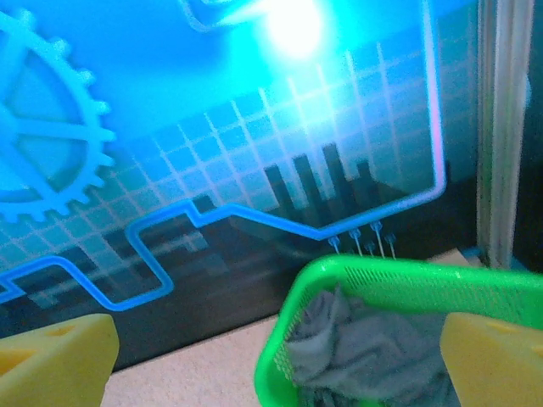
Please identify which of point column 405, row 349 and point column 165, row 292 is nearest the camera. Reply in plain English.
The nearer to the camera, of point column 405, row 349 and point column 165, row 292, is point column 405, row 349.
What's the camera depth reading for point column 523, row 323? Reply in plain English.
Point column 523, row 323 lies at roughly 44.4 centimeters from the camera.
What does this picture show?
A gripper with two yellowish fingers is over a green basket holding grey fabric, in front of a blue and black decorated panel.
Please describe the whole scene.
A green plastic basket with crumpled grey fabric inside sits on a pale speckled surface, with a yellowish gripper finger at each side of the view. Behind it is a tilted-looking blue and black panel decorated with a gear, a grid and a bright blue line, with a glare spot near the top. A metallic upright post stands on the right.
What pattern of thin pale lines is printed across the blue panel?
A grid of squares
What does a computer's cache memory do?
It keeps frequently used data close to the processor so it can be reached faster.
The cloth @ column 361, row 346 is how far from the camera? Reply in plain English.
Along the camera's viewing axis, the cloth @ column 361, row 346 is 47.0 centimeters out.
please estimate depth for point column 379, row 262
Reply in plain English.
From the viewpoint of this photo, point column 379, row 262 is 52.7 centimeters away.
